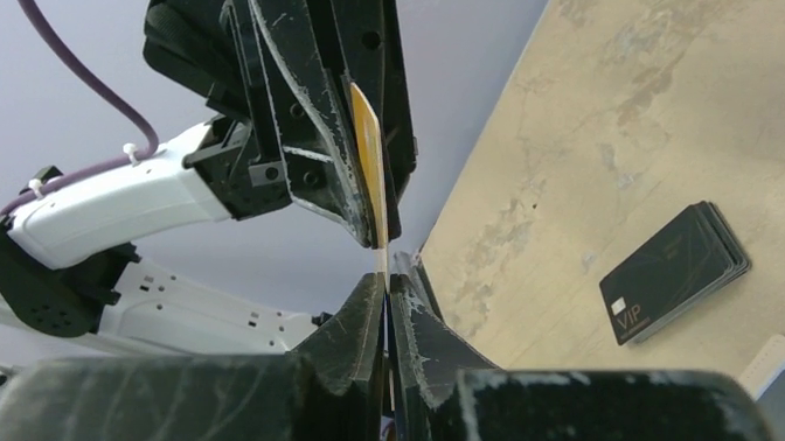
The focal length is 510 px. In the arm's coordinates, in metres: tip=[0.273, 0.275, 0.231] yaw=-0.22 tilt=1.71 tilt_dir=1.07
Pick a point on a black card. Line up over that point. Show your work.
Black card: pixel (682, 261)
Going straight down, the gripper lands: below the image
Gap right in the image ≈ 0.001 m
Gap up in the image ≈ 0.132 m
Image right, in the arm's axes = (cos(yaw), sin(yaw)) = (cos(-0.22), sin(-0.22)) = (0.976, -0.218)
Image up, in the arm's axes = (-sin(yaw), cos(yaw)) = (0.218, 0.976)
Move = gap right · image right + gap up · image up = 0.001 · (0.976, -0.218) + 0.132 · (0.218, 0.976) = (0.030, 0.129) m
Goal = tip + move = (0.273, 0.275) + (0.030, 0.129) = (0.303, 0.404) m
Distance to move = √(0.030² + 0.129²) = 0.132 m
Lined up already (within 0.02 m)? 0.132 ≥ 0.02, so no
